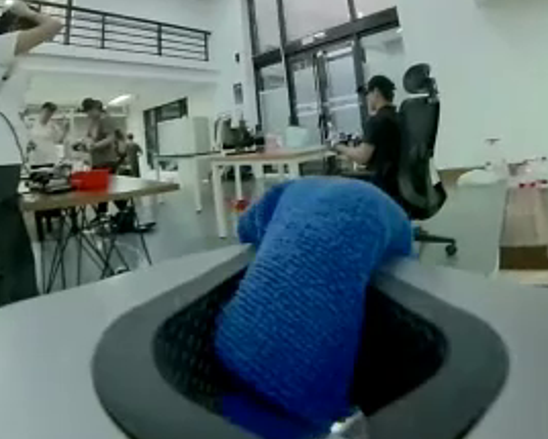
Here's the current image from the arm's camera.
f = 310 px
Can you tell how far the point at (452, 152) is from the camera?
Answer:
Roughly 383.3 centimetres from the viewpoint.
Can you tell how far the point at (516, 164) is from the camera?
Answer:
Roughly 328.7 centimetres from the viewpoint.
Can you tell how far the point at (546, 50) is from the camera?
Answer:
Roughly 261.5 centimetres from the viewpoint.
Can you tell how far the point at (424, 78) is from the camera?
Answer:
Roughly 154.2 centimetres from the viewpoint.
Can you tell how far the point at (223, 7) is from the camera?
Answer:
Roughly 559.3 centimetres from the viewpoint.
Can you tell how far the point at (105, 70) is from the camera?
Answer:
Roughly 462.2 centimetres from the viewpoint.
